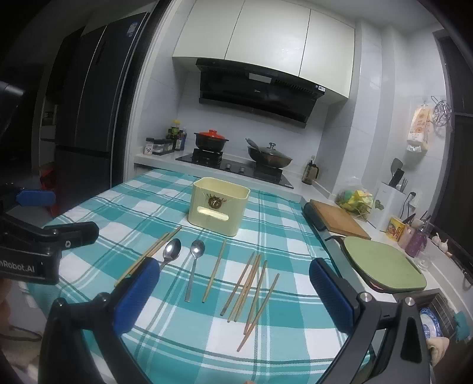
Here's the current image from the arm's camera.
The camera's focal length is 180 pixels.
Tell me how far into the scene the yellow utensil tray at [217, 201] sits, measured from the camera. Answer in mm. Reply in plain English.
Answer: The yellow utensil tray at [217, 201] sits 503 mm from the camera.
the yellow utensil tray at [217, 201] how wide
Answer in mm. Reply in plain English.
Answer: The width across the yellow utensil tray at [217, 201] works out to 158 mm.
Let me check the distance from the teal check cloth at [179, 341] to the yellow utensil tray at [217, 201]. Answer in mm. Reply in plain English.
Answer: The distance of the teal check cloth at [179, 341] from the yellow utensil tray at [217, 201] is about 367 mm.
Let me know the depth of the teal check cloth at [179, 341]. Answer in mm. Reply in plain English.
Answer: Measured from the camera, the teal check cloth at [179, 341] is 209 mm away.
